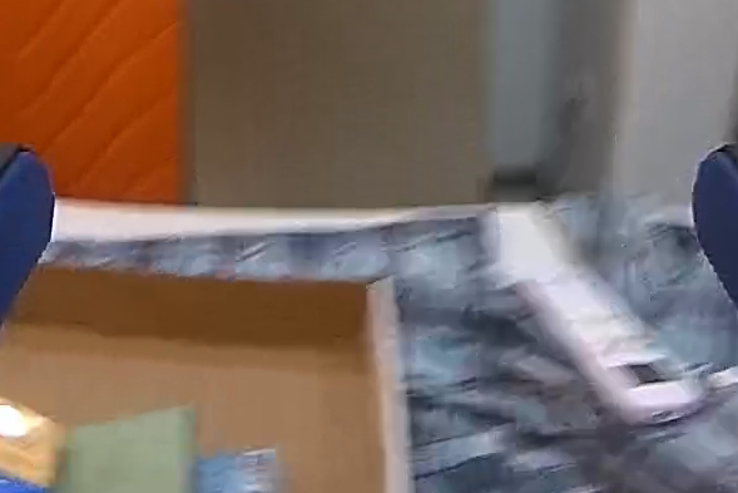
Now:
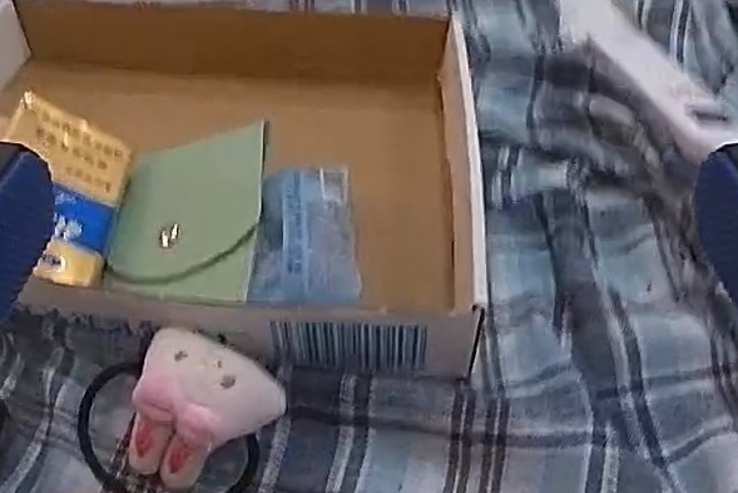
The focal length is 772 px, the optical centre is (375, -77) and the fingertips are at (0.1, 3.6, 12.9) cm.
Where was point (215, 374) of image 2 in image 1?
out of view
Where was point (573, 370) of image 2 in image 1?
out of view
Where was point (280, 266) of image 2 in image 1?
out of view
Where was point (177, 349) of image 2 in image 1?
out of view
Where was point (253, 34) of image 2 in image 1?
[180, 298]
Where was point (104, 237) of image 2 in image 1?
out of view
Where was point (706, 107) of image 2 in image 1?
[641, 360]
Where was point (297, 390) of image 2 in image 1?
out of view
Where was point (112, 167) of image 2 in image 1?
[41, 449]
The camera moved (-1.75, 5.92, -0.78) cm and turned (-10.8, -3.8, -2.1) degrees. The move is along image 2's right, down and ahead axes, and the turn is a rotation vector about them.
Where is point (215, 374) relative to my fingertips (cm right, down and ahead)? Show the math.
Same point in image 1: out of view, so can't triangulate
Estimated depth ≈ 19.4 cm
Right of the camera ≈ -4.7 cm
Down from the camera ≈ 13.1 cm
Offset = (right, down, depth) - fingertips = (-4.7, 13.1, 19.4) - (0.1, 3.6, 12.9) = (-4.8, 9.5, 6.5) cm
Would the fingertips close on that exact spot? no
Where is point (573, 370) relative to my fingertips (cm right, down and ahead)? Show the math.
Same point in image 1: out of view, so can't triangulate
Estimated depth ≈ 21.4 cm
Right of the camera ≈ 6.4 cm
Down from the camera ≈ 14.5 cm
Offset = (right, down, depth) - fingertips = (6.4, 14.5, 21.4) - (0.1, 3.6, 12.9) = (6.3, 10.9, 8.5) cm
Would the fingertips close on that exact spot? no
